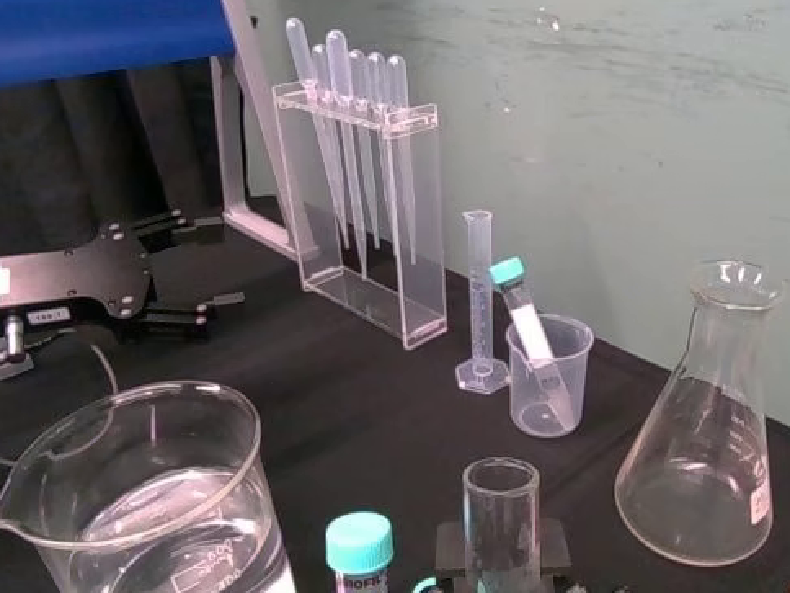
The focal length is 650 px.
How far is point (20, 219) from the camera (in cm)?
101.3
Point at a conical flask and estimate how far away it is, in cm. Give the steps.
Pixel: (692, 484)
Endpoints: (690, 562), (704, 263)
Size in the image = sqrt((704 - 690)^2 + (562 - 263)^2) = 299 px
Actual size: about 15.5 cm
Distance = focal length * actual size / size in the image = 650 * 15.5 / 299 = 33.7 cm
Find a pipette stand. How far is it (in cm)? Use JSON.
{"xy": [420, 309], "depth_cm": 51.5}
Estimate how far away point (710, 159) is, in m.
0.66
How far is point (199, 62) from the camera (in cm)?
83.9
